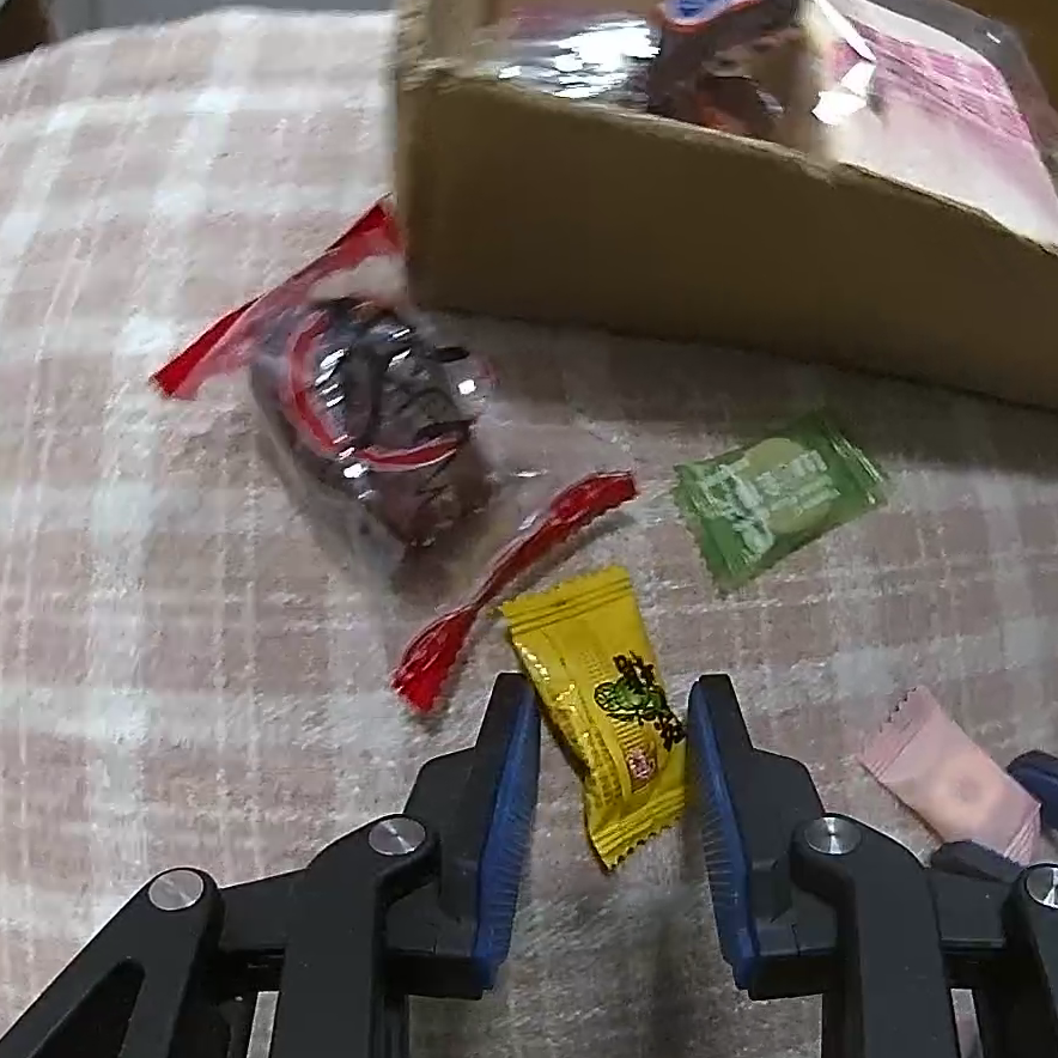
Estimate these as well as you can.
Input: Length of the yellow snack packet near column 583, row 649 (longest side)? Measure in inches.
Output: 1.9in
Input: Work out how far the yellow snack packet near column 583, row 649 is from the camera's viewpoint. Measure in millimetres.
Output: 127mm
